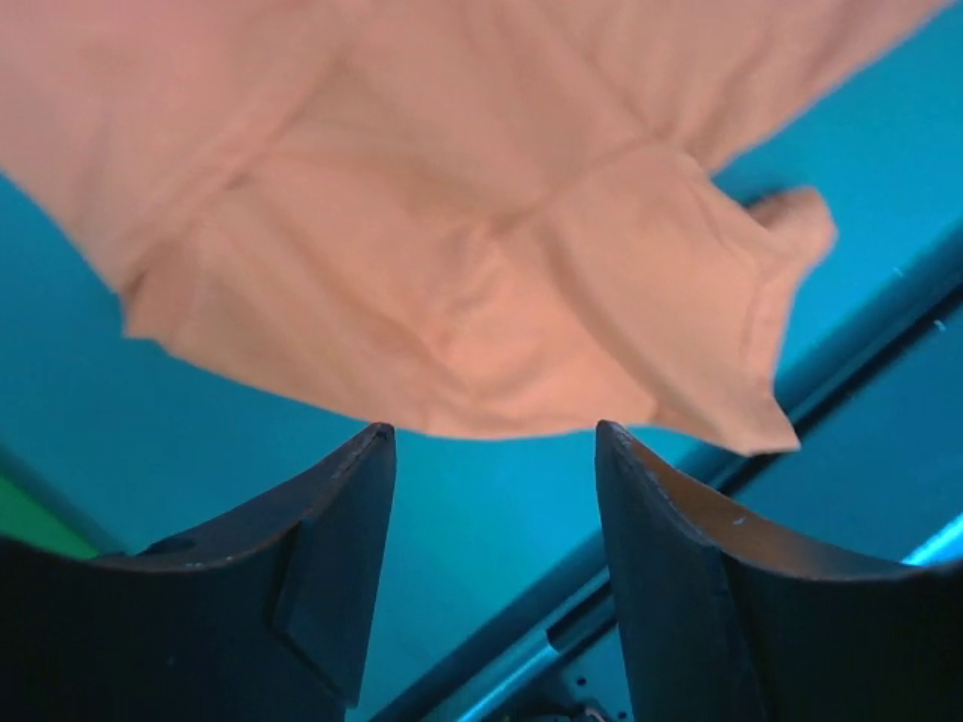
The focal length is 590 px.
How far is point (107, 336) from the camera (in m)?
0.25
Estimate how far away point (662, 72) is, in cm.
24.9
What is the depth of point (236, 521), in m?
0.09
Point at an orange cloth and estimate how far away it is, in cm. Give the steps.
Position in the image: (432, 217)
Opposite edges: (62, 227), (831, 227)
Size in pixels = 831 - 62 = 769 px
Actual size ≈ 32.7 cm
Distance = focal length × actual size / size in pixels = 590 × 32.7 / 769 = 25.1 cm
